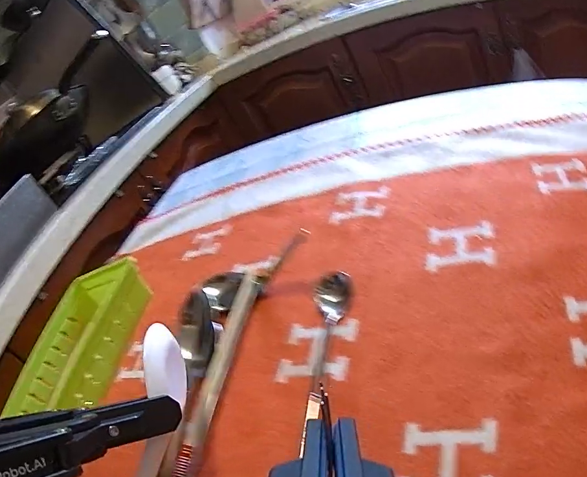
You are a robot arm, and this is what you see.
- depth diff the point at (312, 255) - the point at (255, 407): 91 mm
- sensor-to-point at (43, 268) distance: 473 mm
- depth order the point at (309, 369) vs the point at (218, 88) - farther: the point at (218, 88)
- the point at (337, 277) z distance from camera: 265 mm
- estimated depth of the point at (215, 461): 205 mm
